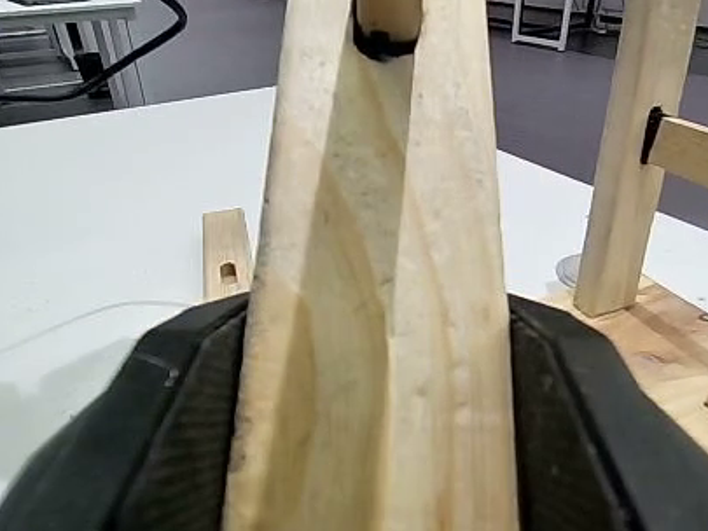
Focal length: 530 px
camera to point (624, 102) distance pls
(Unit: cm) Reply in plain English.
From the lens, point (624, 102) is about 27.0 cm away.
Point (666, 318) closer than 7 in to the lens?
no
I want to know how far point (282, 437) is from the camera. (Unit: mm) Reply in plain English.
Looking through the camera, point (282, 437) is about 72 mm away.
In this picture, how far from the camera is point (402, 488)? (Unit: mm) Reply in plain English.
Looking through the camera, point (402, 488) is about 70 mm away.
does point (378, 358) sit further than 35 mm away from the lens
yes
